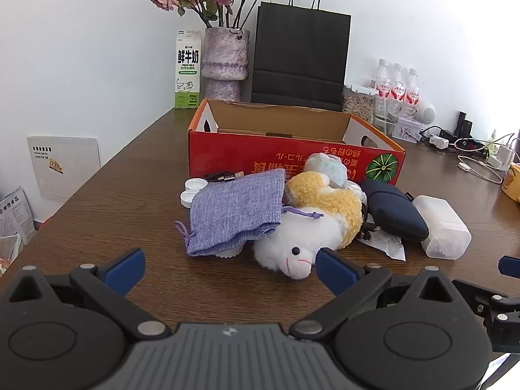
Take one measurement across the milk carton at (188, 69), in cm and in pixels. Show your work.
Real size ≈ 6.8 cm
Endpoints: (175, 69), (200, 69)
Apparent size = 200 - 175 = 25 px
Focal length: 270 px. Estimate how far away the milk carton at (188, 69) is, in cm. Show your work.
Depth = focal length × real size / apparent size = 270 × 6.8 / 25 = 73.4 cm
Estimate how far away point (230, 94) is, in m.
0.72
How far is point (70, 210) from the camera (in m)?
0.29
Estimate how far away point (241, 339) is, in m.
0.06
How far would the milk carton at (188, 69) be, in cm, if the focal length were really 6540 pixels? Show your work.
Depth = focal length × real size / apparent size = 6540 × 6.8 / 25 = 1778.9 cm
